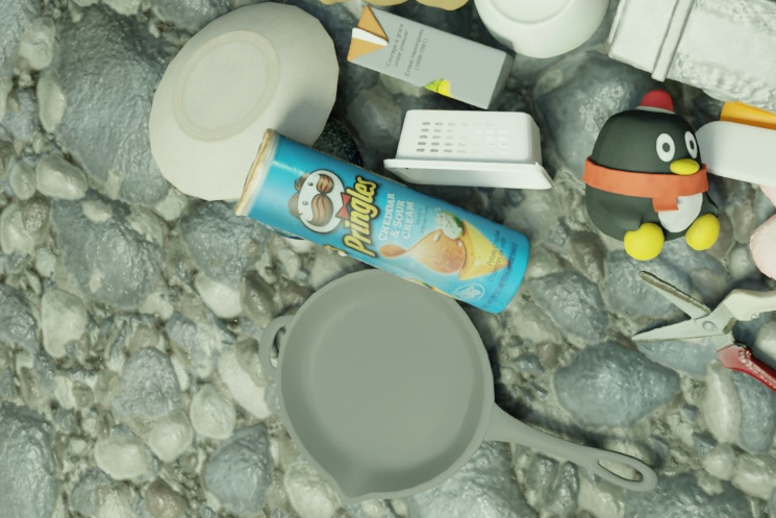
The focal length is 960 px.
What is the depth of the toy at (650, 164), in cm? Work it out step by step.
Edge pixels: (655, 89), (696, 250)
Real span across the line of sight ≈ 12.9 cm
Span in the image = sqrt((696 - 655)^2 + (250 - 89)^2) = 166 px
Distance from the camera = focal length * real span / span in the image = 960 * 12.9 / 166 = 74.6 cm
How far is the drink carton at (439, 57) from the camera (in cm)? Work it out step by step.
Edge pixels: (352, 31), (504, 84)
Real span across the line of sight ≈ 13.4 cm
Span in the image = sqrt((504 - 352)^2 + (84 - 31)^2) = 161 px
Distance from the camera = focal length * real span / span in the image = 960 * 13.4 / 161 = 79.9 cm
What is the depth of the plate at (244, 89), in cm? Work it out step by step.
Edge pixels: (237, 8), (237, 199)
Real span across the line of sight ≈ 16.4 cm
Span in the image = 199 - 8 = 191 px
Distance from the camera = focal length * real span / span in the image = 960 * 16.4 / 191 = 82.4 cm
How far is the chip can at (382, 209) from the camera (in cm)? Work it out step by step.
Edge pixels: (250, 170), (521, 282)
Real span across the line of sight ≈ 23.4 cm
Span in the image = sqrt((521 - 250)^2 + (282 - 170)^2) = 293 px
Distance from the camera = focal length * real span / span in the image = 960 * 23.4 / 293 = 76.7 cm
